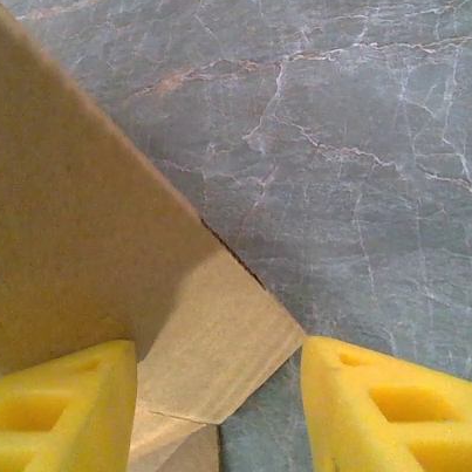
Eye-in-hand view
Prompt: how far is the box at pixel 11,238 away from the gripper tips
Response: 48 millimeters

